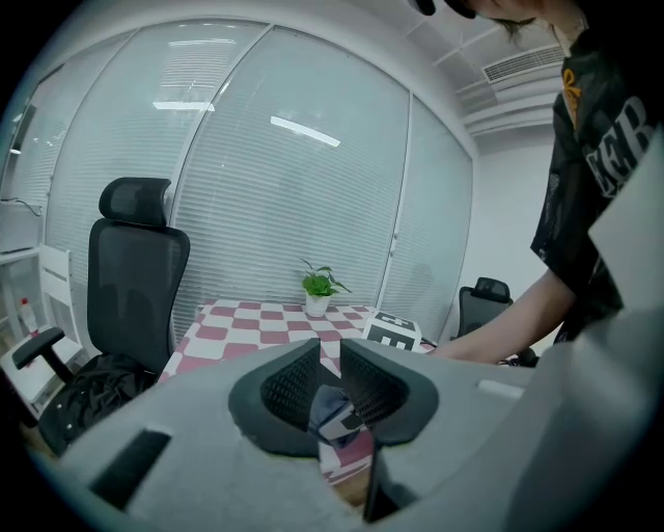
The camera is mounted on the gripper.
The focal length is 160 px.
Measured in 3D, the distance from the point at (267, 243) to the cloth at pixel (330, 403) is 24 inches.
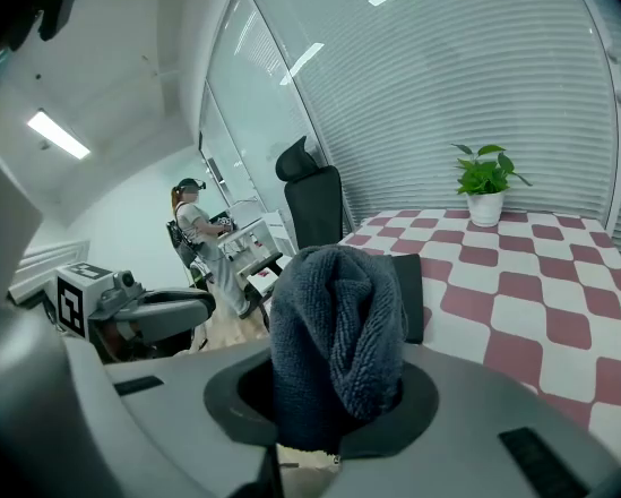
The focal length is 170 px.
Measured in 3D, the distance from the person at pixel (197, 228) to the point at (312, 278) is 67 inches.
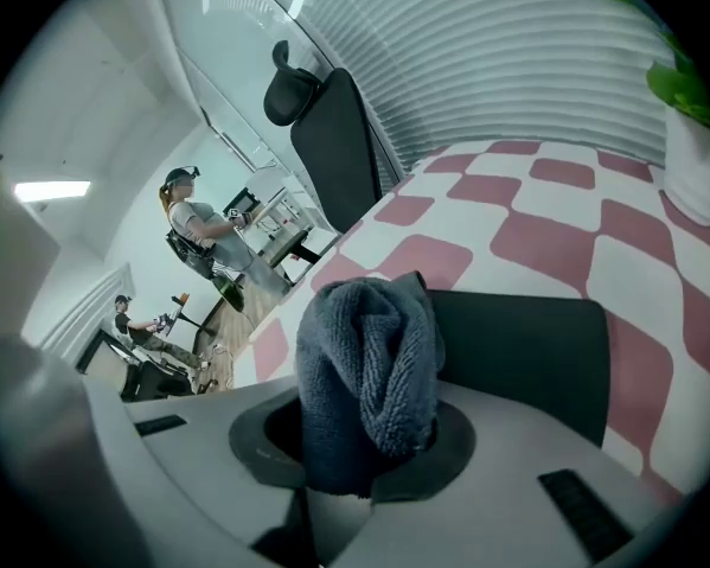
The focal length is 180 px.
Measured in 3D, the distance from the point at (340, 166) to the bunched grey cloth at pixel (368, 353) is 21 inches.
